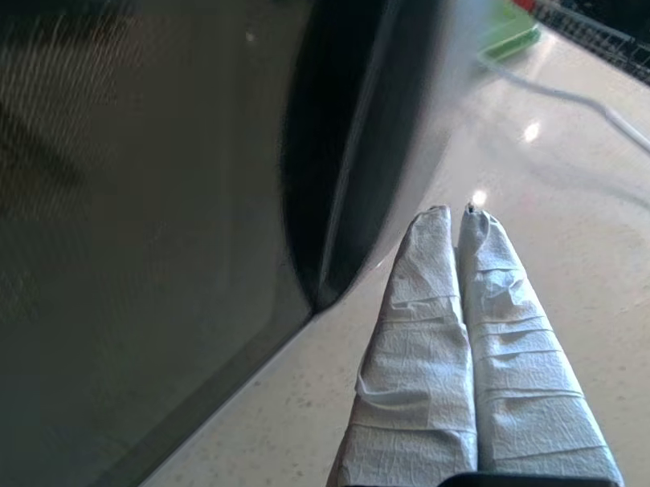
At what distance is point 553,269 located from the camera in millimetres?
398

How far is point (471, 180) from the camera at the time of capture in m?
0.45

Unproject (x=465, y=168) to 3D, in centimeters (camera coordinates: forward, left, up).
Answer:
(46.3, -12.9, 6.9)

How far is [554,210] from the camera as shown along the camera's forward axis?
0.45 metres

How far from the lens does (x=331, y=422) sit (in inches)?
11.59

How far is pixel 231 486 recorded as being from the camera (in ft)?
0.87

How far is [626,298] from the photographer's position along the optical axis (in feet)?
1.28

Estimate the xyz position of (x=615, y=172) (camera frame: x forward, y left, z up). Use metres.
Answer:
(0.501, -0.303, 0.075)

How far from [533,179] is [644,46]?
551mm

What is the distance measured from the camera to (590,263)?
16.13 inches

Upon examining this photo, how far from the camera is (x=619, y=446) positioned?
1.007ft

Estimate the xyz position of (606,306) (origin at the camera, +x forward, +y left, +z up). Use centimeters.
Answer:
(38.2, -22.4, -5.0)

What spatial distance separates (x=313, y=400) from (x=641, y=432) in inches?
8.76

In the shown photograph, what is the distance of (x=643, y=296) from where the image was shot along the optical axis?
15.57 inches
